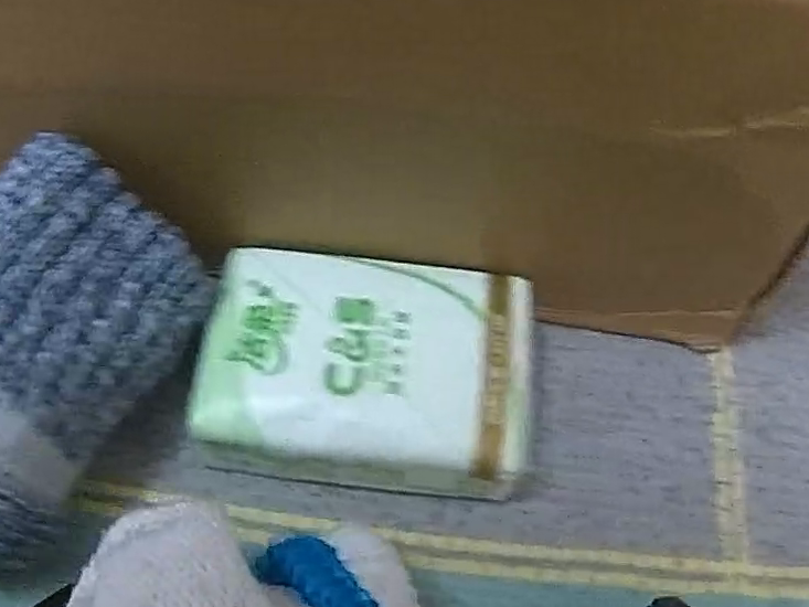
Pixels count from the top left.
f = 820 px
width of the green-and-white tissue pack: 6.4 cm
